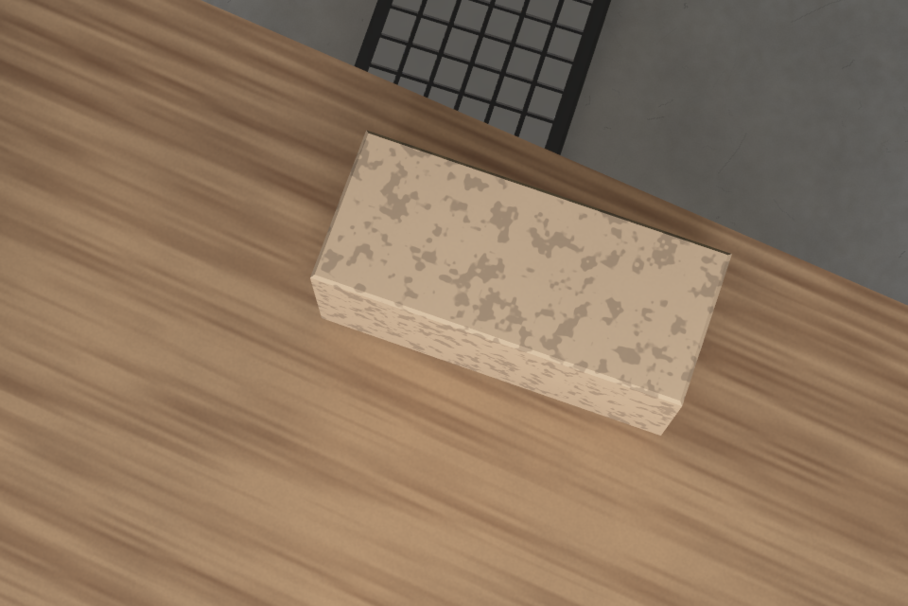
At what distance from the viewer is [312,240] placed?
0.445 meters

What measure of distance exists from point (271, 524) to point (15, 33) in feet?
0.449

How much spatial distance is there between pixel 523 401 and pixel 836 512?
7.7 cm

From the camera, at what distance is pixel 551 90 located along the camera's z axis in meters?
1.077

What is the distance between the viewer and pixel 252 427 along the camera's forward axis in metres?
0.434

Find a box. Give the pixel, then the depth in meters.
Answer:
(517, 283), 0.400 meters

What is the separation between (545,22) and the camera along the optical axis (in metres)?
1.086

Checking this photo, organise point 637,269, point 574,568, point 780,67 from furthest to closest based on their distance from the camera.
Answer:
1. point 780,67
2. point 574,568
3. point 637,269

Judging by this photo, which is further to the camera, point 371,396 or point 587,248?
point 371,396

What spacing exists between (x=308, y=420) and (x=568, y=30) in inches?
26.93

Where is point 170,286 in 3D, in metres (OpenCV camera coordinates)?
(-0.067, -0.004, 0.442)

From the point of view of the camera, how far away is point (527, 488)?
432mm

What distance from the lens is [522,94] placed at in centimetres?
107.3

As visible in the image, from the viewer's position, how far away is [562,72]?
42.36 inches

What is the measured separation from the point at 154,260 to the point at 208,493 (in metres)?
0.058

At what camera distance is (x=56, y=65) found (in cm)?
45.4

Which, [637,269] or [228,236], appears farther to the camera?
[228,236]

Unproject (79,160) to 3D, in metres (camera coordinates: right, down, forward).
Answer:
(-0.090, -0.034, 0.449)
